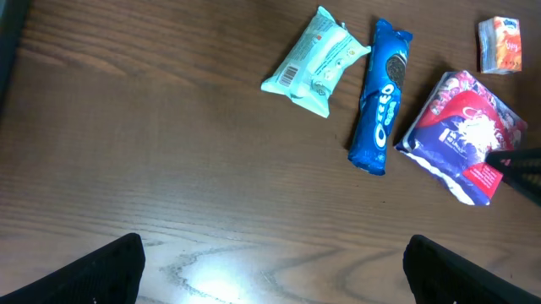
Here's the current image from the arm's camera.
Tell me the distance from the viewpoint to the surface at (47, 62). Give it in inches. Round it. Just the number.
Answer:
11
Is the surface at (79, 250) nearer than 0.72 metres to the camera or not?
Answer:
yes
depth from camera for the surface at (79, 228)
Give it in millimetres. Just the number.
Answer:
292
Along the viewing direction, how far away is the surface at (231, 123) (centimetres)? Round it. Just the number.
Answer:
33
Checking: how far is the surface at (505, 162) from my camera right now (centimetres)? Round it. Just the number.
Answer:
31
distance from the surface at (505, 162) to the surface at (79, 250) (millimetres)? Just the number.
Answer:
484
